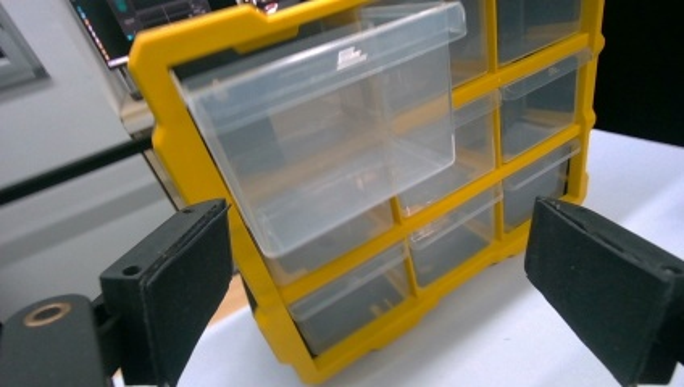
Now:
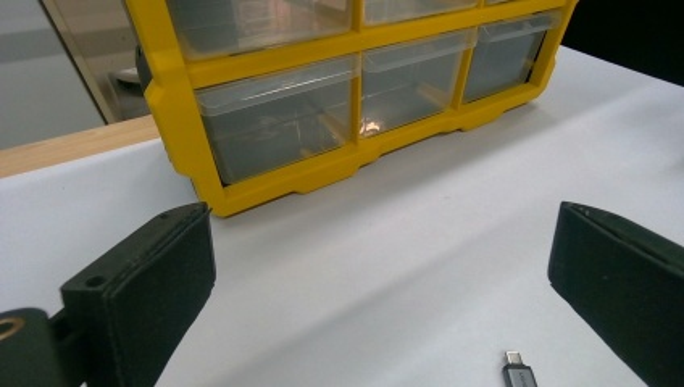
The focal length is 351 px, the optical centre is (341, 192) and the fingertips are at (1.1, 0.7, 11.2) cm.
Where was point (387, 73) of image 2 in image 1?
[430, 245]
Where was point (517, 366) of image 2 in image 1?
out of view
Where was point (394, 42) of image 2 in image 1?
[431, 221]
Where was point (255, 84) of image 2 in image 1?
[330, 287]
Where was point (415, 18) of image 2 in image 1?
[444, 198]
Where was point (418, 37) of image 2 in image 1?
[449, 211]
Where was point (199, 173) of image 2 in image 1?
[296, 359]
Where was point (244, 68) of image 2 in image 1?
[320, 278]
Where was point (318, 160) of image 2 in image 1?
[388, 317]
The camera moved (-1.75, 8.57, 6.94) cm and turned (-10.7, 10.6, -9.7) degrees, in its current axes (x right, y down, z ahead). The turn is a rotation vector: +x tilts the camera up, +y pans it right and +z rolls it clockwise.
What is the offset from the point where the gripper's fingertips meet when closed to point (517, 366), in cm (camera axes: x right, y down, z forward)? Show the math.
In image 1: out of view, so can't triangulate
Depth by eye ≈ 18.9 cm
Right of the camera ≈ 9.6 cm
Down from the camera ≈ 9.5 cm
Offset = (right, down, depth) - fingertips = (9.6, 9.5, 18.9) - (1.1, 0.7, 11.2) = (8.5, 8.8, 7.7) cm
Between the fingers? no
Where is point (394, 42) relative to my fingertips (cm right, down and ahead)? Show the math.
In image 1: (431, 221)
Lens distortion: small
Corrected for the turn = (431, 221) rotated by (10.7, -10.6, 9.7) degrees = (364, 164)
Disparity in y = 164 - 42 = 122 px
Pixels from centre = 164 - 192 = -28 px
Depth = (focal length × move down - pixels from centre × move ahead) / disparity = (351 × 8.57 - (-28) × 6.94) / 122 = (3008.07 - (-194.32)) / 122 = 3202.39 / 122 = 26.2 cm
Right of the camera = (x - centre x) × depth / focal length = (394 - 341) × 26.2 / 351 = 4.0 cm
Down from the camera = (y - centre y) × depth / focal length = (42 - 192) × 26.2 / 351 = -11.2 cm
Offset = (right, down, depth) - fingertips = (4.0, -11.2, 26.2) - (1.1, 0.7, 11.2) = (2.9, -11.9, 15.0) cm
Between the fingers? no
